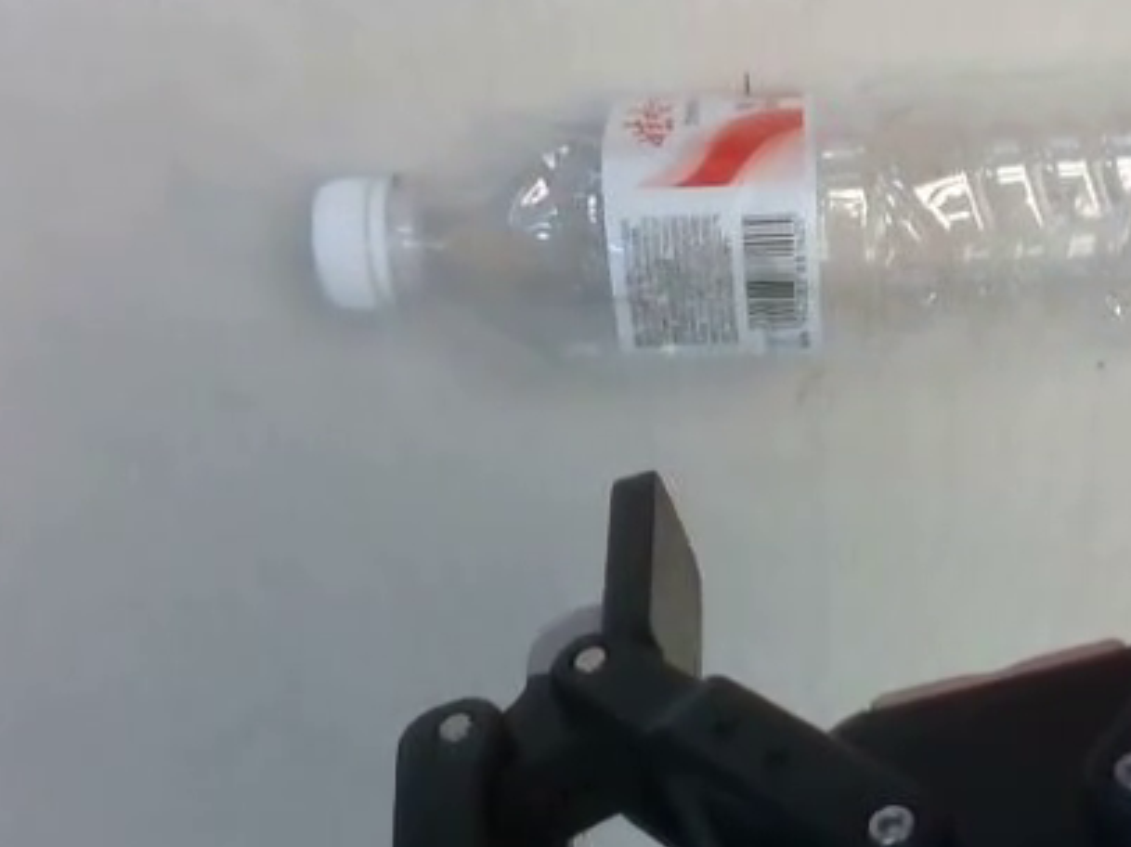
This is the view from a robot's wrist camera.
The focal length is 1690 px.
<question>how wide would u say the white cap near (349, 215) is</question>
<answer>About 18 mm.</answer>
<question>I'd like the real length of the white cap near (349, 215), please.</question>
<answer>About 31 mm.</answer>
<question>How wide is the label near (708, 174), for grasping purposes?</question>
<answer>About 48 mm.</answer>
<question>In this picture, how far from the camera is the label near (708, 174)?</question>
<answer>About 381 mm.</answer>
